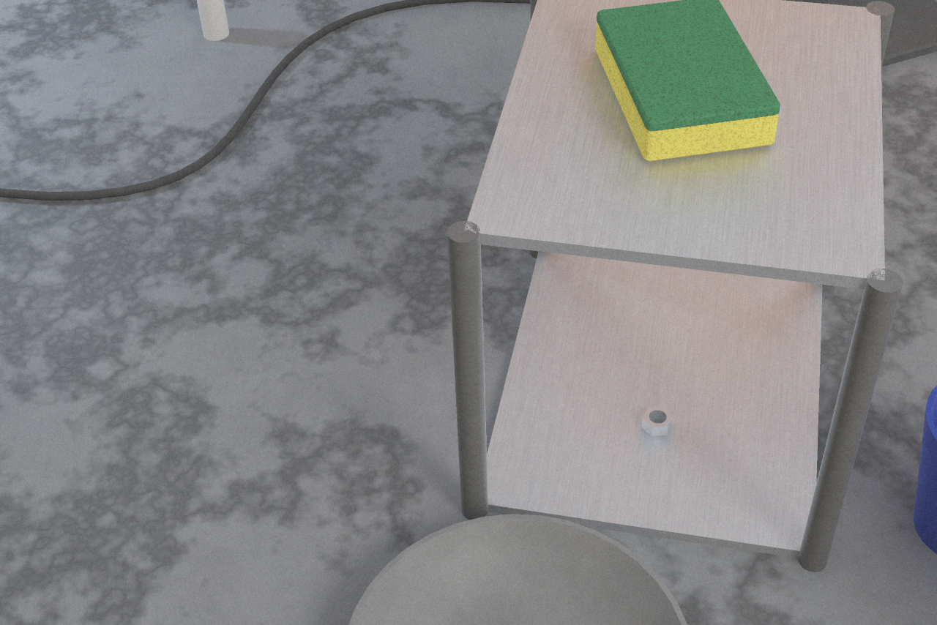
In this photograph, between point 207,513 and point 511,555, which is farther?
point 207,513

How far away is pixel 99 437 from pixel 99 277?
148 mm

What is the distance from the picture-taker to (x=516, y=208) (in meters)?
0.640

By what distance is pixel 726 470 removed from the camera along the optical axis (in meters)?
0.785

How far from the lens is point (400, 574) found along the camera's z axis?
0.715m

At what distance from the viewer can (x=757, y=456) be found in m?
0.792

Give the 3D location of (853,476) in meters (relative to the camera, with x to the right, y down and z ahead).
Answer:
(0.226, 0.096, 0.787)

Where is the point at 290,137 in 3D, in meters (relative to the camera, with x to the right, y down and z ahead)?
(-0.137, -0.135, 1.037)

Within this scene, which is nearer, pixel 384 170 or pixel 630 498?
pixel 630 498

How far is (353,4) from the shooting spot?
1173 mm

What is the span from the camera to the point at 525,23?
3.750 feet

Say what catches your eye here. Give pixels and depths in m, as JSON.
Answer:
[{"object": "sponge", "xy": [685, 79], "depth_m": 0.668}]

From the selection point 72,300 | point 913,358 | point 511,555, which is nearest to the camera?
point 511,555

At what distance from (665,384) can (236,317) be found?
287 millimetres

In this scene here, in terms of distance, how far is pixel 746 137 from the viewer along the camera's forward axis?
66.0 cm

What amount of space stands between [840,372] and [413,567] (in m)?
0.309

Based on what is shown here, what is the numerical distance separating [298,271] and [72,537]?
0.247 metres

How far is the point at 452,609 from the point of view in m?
0.722
